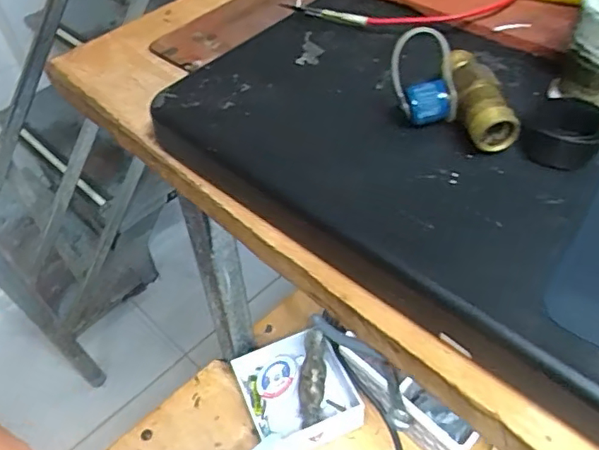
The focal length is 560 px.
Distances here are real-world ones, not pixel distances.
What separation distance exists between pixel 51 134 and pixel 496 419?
4.569ft

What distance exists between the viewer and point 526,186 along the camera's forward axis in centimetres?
19.4

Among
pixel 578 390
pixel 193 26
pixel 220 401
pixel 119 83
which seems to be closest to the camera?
pixel 578 390

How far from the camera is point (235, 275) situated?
1.681 ft

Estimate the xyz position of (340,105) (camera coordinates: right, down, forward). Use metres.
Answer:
(0.017, -0.050, 0.236)

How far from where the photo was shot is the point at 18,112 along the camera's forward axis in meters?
0.916

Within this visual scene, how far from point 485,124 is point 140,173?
110.0cm

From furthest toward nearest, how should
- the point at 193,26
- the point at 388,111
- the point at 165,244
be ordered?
the point at 165,244 > the point at 193,26 > the point at 388,111

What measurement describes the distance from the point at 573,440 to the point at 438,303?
0.053 m

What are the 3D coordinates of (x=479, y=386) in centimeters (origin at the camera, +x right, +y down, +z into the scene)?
(5.6, 5.0, 17.4)

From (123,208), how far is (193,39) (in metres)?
0.982

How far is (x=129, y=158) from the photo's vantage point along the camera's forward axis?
4.297ft

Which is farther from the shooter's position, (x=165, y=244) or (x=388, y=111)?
(x=165, y=244)

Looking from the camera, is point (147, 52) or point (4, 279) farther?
point (4, 279)

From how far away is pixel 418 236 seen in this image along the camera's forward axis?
188 millimetres

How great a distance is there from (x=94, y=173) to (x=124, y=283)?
27.1cm

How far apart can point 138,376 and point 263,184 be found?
54.82 inches

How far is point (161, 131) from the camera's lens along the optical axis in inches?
9.86

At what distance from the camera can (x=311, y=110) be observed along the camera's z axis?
238 mm

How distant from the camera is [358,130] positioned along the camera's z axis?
22.4 centimetres

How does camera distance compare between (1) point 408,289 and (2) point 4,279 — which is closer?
(1) point 408,289

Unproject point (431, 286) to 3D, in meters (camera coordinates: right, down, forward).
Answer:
(0.041, 0.019, 0.176)

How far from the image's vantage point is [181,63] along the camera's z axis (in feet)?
0.997
